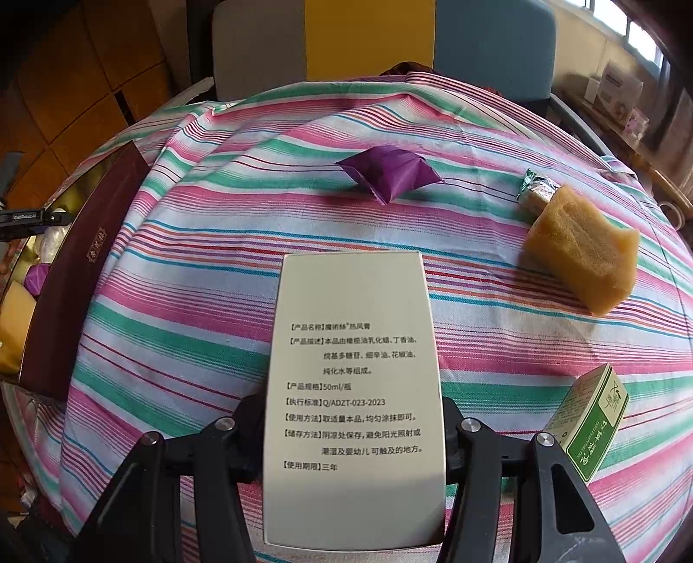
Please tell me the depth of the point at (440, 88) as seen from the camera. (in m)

About 0.231 m

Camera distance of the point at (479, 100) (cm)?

About 23.3 cm

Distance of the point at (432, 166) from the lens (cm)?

About 19.3 cm

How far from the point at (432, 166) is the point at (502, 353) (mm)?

About 158 mm

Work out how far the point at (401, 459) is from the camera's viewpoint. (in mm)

About 63 mm

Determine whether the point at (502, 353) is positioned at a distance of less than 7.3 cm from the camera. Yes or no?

No

